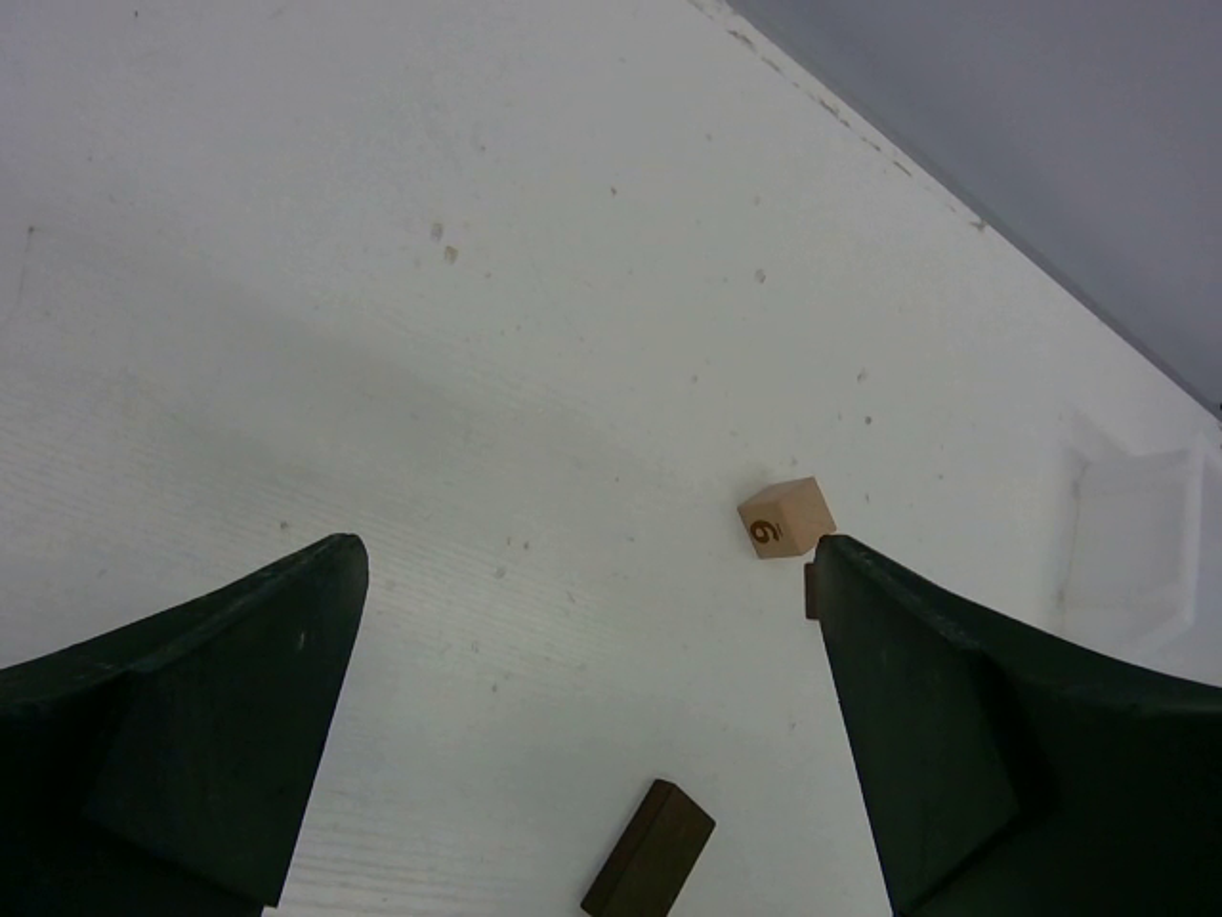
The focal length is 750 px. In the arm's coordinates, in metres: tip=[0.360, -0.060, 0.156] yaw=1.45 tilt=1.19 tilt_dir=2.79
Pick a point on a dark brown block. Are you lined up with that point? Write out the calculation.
Dark brown block: at (642, 877)
Where the gripper would land, going straight down: (383, 632)
Error right in the picture: about 0.109 m
Error up in the picture: about -0.095 m
Picture right, in the arm's axes = (cos(yaw), sin(yaw)) = (cos(1.45), sin(1.45)) = (0.121, 0.993)
Picture up, in the arm's axes = (-sin(yaw), cos(yaw)) = (-0.993, 0.121)
Move = error right * picture right + error up * picture up = 0.109 * (0.121, 0.993) + (-0.095) * (-0.993, 0.121) = (0.108, 0.097) m
Goal = tip + move = (0.360, -0.060) + (0.108, 0.097) = (0.468, 0.037) m
Length of the move = sqrt(0.108^2 + 0.097^2) = 0.145 m
Lined up (within 0.02 m)? 0.145 >= 0.02, so no
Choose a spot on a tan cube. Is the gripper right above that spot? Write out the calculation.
Tan cube: at (787, 516)
Where the gripper would land, going straight down: (383, 632)
Error right in the picture: about 0.178 m
Error up in the picture: about 0.058 m
Picture right, in the arm's axes = (cos(yaw), sin(yaw)) = (cos(1.45), sin(1.45)) = (0.121, 0.993)
Picture up, in the arm's axes = (-sin(yaw), cos(yaw)) = (-0.993, 0.121)
Move = error right * picture right + error up * picture up = 0.178 * (0.121, 0.993) + 0.058 * (-0.993, 0.121) = (-0.036, 0.184) m
Goal = tip + move = (0.360, -0.060) + (-0.036, 0.184) = (0.324, 0.124) m
Length of the move = sqrt((-0.036)^2 + 0.184^2) = 0.187 m
Lined up (within 0.02 m)? 0.187 >= 0.02, so no
